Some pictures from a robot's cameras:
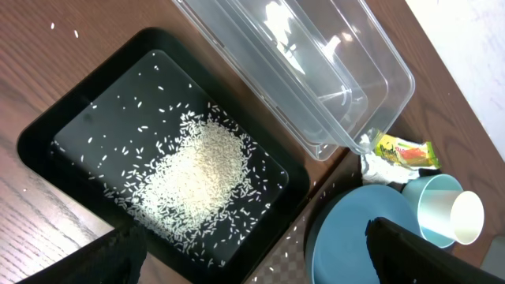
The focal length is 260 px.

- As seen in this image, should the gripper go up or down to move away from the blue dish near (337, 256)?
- up
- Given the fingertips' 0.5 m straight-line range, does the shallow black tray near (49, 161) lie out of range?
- no
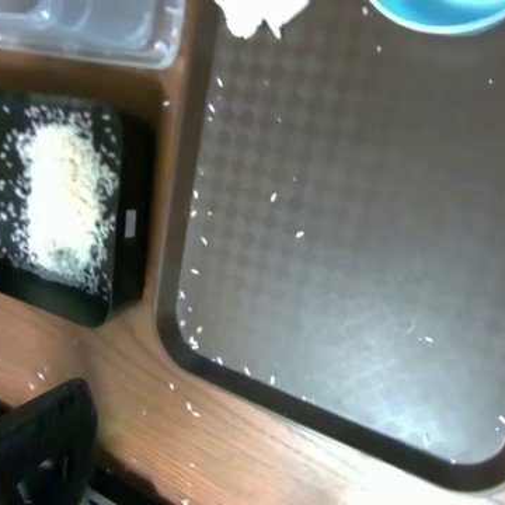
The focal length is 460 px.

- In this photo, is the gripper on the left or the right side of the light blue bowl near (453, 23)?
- left
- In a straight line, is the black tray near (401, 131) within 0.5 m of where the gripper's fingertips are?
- yes
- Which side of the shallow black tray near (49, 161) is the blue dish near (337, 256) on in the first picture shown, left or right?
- right
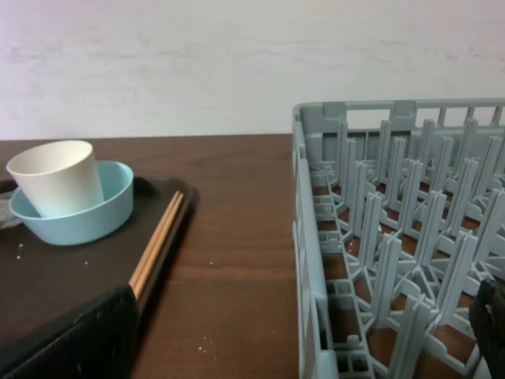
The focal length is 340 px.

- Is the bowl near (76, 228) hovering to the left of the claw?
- yes
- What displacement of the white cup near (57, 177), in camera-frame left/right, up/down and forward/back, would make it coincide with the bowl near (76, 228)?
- right 0.004 m; down 0.050 m; forward 0.022 m
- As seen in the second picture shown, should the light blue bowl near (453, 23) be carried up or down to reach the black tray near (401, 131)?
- down
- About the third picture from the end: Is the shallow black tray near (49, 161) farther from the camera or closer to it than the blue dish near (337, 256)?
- closer
